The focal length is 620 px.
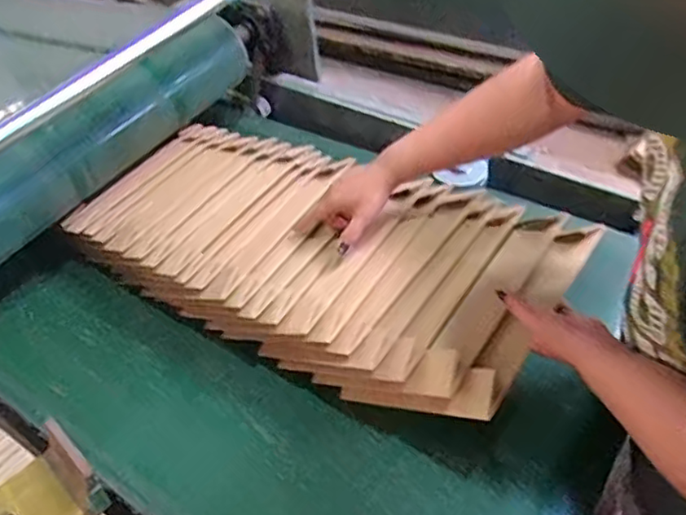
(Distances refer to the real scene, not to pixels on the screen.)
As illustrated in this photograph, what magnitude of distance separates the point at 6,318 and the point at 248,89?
2.284ft

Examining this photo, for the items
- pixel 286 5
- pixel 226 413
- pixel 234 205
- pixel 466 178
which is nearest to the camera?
pixel 226 413

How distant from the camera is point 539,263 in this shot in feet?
2.398

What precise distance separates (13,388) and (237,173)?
0.443m

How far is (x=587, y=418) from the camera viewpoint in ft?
2.458

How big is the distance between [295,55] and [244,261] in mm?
585

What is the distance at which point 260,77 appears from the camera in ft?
4.235

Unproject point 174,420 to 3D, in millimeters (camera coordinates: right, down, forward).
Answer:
(-219, 211, 805)

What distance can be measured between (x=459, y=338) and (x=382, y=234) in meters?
0.163

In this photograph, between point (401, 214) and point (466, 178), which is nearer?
point (401, 214)

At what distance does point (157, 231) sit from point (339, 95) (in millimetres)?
539

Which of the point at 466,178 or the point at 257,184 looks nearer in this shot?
the point at 257,184

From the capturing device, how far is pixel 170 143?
1119mm

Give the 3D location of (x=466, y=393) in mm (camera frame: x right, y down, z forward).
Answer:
(125, 138, 628)

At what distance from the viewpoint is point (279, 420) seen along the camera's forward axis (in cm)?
78.8

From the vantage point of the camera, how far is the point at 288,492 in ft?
2.372

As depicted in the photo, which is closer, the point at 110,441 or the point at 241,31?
the point at 110,441

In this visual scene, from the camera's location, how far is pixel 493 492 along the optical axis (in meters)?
0.683

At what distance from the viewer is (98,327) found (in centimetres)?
94.0

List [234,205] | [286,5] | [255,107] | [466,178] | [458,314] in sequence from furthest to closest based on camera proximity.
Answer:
[255,107], [286,5], [466,178], [234,205], [458,314]

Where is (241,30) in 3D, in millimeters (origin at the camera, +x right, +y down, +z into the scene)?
(-201, -449, 1227)

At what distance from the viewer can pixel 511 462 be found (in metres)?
0.764

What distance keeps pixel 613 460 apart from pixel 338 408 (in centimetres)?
33.2
